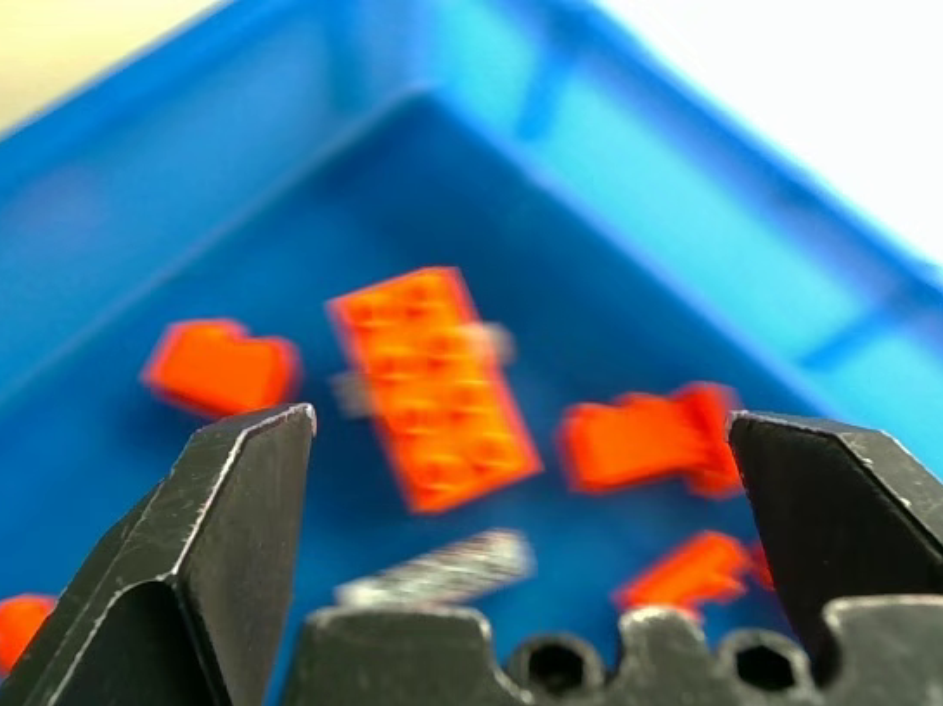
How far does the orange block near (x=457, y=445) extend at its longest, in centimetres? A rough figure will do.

5

